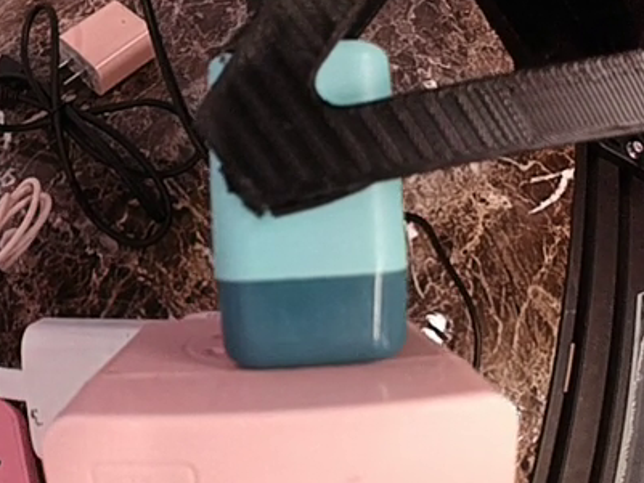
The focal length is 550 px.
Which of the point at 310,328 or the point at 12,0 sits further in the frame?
the point at 12,0

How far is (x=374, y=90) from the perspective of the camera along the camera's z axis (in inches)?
2.66

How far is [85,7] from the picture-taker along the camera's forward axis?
311 millimetres

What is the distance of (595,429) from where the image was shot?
0.900 ft

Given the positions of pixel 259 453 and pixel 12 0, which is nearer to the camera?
pixel 259 453

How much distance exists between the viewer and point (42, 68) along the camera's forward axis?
28.7cm

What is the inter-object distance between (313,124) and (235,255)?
0.02 meters

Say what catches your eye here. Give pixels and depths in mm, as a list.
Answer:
- teal plug (310, 238): 71 mm

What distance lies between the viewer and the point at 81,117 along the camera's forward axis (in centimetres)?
24.8

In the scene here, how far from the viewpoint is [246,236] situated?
7.1 cm

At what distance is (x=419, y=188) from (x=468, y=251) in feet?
0.15

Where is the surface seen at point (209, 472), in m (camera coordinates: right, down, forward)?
(-0.013, 0.028, 0.061)

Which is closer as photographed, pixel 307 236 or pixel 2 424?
pixel 307 236

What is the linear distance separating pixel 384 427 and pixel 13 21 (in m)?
0.35

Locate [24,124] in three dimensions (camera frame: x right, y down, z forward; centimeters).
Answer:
(-15.6, -6.2, 25.6)

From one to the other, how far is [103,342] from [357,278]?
109 mm

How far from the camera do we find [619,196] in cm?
34.5

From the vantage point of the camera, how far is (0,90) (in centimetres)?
24.5
